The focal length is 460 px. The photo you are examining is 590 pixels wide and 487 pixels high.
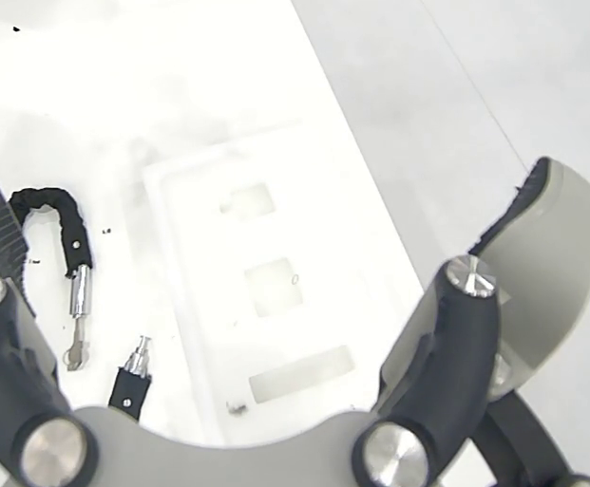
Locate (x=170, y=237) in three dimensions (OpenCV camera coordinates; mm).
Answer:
(-128, -4, 454)

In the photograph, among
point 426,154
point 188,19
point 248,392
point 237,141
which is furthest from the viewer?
point 426,154

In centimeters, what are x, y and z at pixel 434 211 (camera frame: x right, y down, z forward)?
(34.2, -8.1, 117.7)

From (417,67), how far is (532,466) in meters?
1.358

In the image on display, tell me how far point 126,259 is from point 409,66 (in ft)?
3.573

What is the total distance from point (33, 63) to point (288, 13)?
1.128 feet

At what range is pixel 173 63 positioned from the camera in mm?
536

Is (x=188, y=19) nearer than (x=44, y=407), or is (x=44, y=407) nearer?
(x=44, y=407)

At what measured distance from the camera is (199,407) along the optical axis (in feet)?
1.509

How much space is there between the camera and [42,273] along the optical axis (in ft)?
1.523

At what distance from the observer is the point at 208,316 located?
0.448 metres

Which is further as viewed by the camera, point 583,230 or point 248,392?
point 248,392

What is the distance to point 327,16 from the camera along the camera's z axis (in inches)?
51.32

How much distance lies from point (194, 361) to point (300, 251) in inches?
5.74

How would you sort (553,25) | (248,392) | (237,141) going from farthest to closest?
1. (553,25)
2. (237,141)
3. (248,392)

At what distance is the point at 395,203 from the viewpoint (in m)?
1.168

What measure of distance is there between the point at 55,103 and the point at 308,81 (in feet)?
1.037

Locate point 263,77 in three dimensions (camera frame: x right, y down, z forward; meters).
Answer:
(-0.041, -0.207, 0.546)

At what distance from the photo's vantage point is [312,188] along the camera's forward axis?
0.496 m

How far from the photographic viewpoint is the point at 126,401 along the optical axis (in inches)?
17.47

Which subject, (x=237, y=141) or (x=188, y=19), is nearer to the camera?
(x=237, y=141)

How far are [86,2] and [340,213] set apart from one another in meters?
0.445

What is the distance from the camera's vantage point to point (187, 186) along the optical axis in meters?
0.472
